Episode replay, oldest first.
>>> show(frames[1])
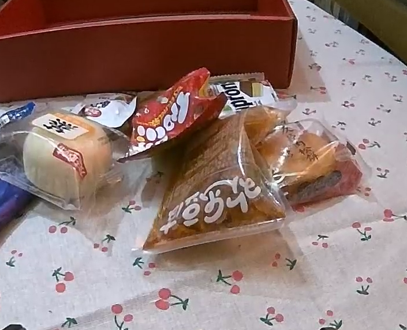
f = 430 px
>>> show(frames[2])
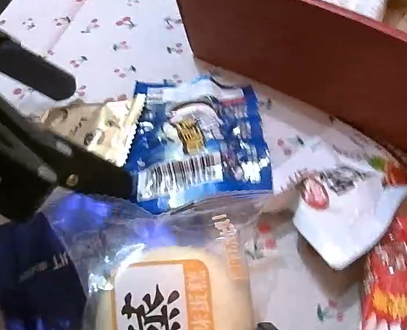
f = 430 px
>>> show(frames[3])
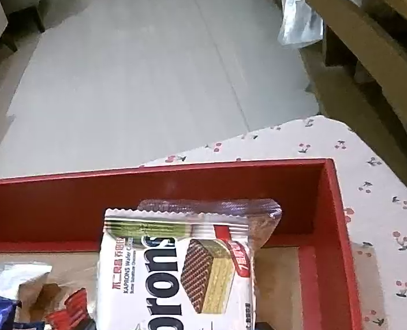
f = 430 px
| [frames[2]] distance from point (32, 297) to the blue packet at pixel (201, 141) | 10.5 cm |
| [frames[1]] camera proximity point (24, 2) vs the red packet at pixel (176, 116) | the red packet at pixel (176, 116) |
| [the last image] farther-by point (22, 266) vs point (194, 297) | 13.4 cm |
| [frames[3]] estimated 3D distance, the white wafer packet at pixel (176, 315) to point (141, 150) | 75.0 cm |
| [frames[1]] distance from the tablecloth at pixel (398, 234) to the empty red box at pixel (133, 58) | 24.9 cm |
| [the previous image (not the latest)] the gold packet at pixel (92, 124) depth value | 22.9 cm |
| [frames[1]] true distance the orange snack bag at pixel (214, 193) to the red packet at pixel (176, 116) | 8.4 cm |
